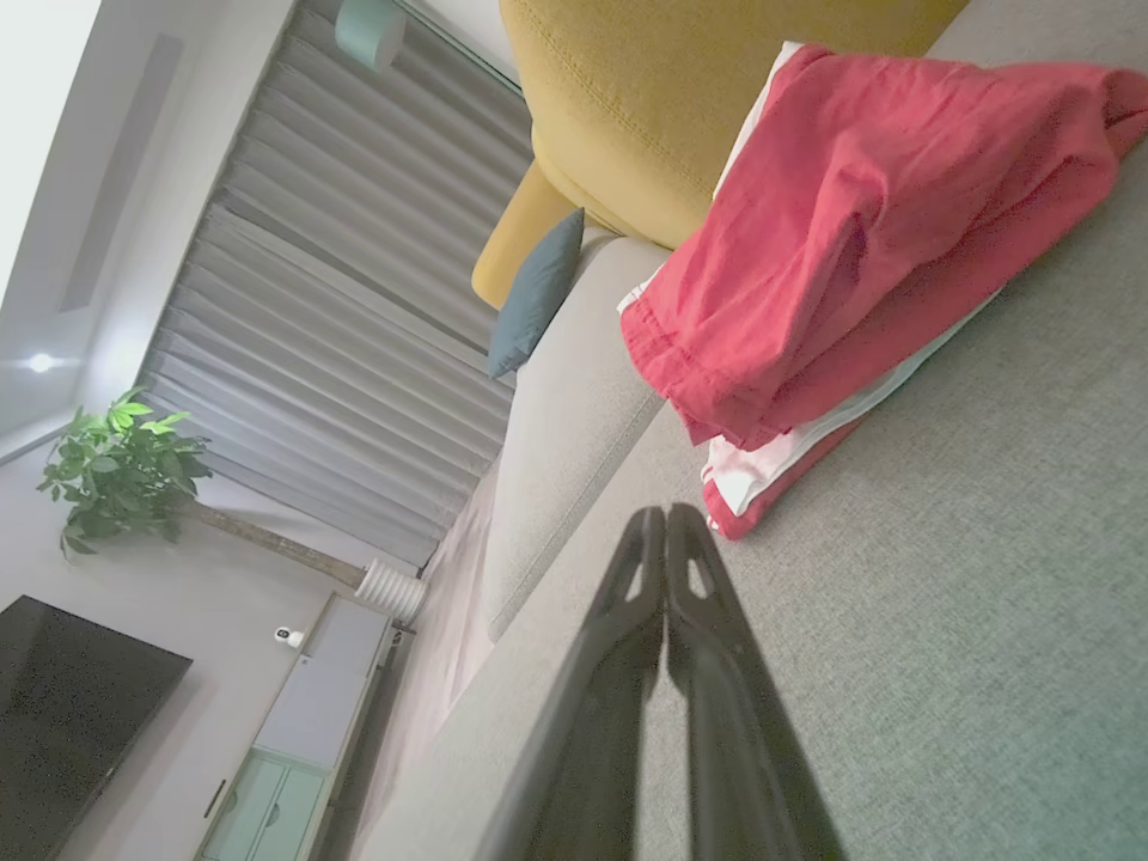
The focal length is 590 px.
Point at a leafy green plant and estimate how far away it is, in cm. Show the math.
Pixel: (122, 472)
Endpoints: (100, 414), (147, 534)
Size in the image = sqrt((147 - 100)**2 + (534 - 414)**2) = 129 px
Actual size ~ 66.3 cm
Depth = focal length * actual size / size in the image = 590 * 66.3 / 129 = 303.2 cm
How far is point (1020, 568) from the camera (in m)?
0.16
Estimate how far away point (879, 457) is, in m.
0.21
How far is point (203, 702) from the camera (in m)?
2.59
